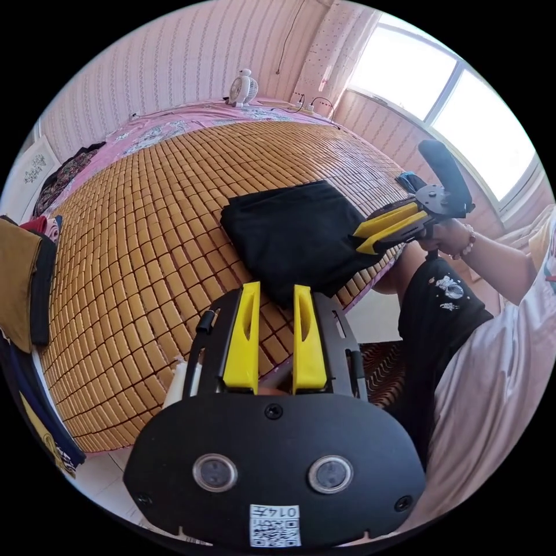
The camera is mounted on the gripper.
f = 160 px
[request] For the log: distance between the surface at (x=307, y=216) and the surface at (x=337, y=289)?
A) 6.2 inches B) 2.0 inches C) 1.1 inches D) 3.5 inches
[reply] A) 6.2 inches
[request] For the log: distance between the surface at (x=341, y=417) and the surface at (x=176, y=285)?
A) 16.0 inches B) 10.7 inches
[reply] B) 10.7 inches
[request] For the log: distance between the surface at (x=141, y=328) and the surface at (x=307, y=271)?
A) 39.9 inches B) 5.9 inches C) 21.2 inches D) 11.2 inches
[reply] D) 11.2 inches
